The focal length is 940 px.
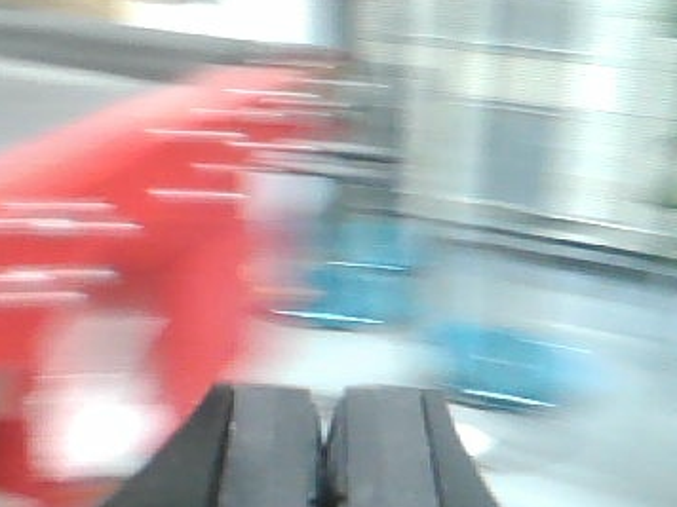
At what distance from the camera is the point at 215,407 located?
109 mm

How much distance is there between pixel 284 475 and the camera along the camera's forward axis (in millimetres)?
97

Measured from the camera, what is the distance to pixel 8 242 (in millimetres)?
536

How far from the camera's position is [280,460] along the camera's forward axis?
3.94 inches

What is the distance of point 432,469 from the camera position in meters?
0.10

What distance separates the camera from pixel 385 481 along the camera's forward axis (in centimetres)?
9.7

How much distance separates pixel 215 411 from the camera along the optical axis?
108mm

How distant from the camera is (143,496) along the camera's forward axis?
92 mm
